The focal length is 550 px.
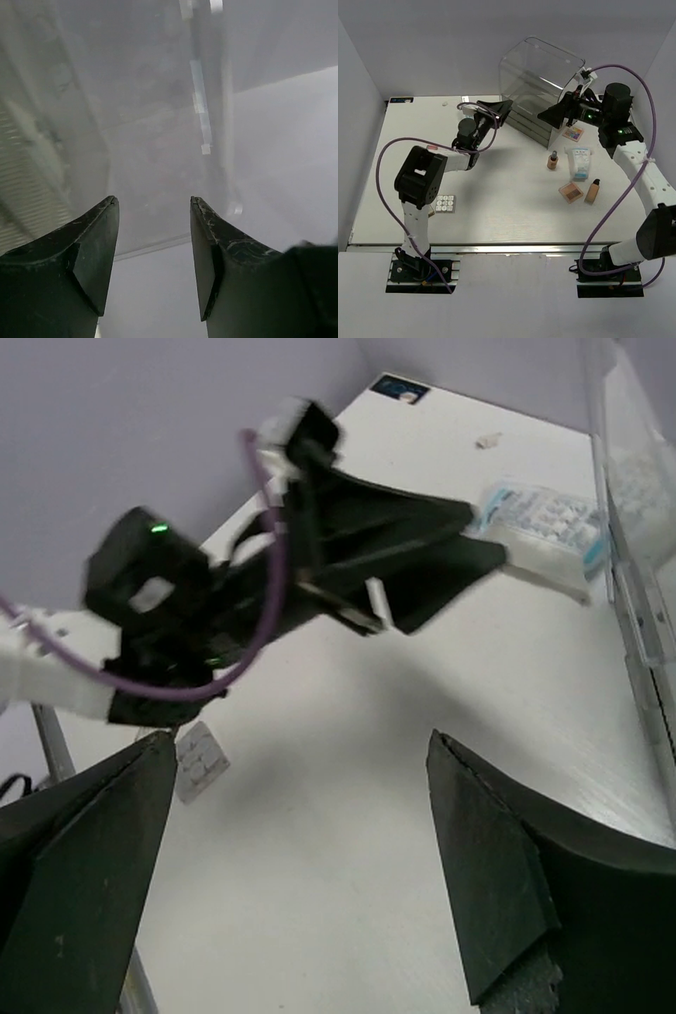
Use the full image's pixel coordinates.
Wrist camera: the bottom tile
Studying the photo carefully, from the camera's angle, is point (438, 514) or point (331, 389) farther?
point (331, 389)

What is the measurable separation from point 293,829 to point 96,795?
1.423ft

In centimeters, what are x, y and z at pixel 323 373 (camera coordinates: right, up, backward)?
(-2.2, 45.0, -82.2)

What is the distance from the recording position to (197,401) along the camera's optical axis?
748mm

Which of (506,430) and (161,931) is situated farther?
(506,430)

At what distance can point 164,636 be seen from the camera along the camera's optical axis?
14.13 inches

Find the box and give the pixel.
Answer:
(669,607)

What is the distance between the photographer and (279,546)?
0.311 m

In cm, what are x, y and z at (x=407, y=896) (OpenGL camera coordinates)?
(5.6, -17.6, -43.8)

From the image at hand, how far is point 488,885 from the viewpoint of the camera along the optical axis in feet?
0.318

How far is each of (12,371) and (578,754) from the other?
2.362ft

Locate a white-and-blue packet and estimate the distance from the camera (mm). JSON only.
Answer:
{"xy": [536, 532], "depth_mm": 507}

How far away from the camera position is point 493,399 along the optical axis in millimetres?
682

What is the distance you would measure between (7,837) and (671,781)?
1.400 feet

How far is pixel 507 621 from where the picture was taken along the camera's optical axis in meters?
0.526

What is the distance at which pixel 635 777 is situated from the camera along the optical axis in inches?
16.15

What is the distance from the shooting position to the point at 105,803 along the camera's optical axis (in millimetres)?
100

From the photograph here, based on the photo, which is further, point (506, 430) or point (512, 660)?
point (506, 430)

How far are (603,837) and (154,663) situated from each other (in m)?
0.333
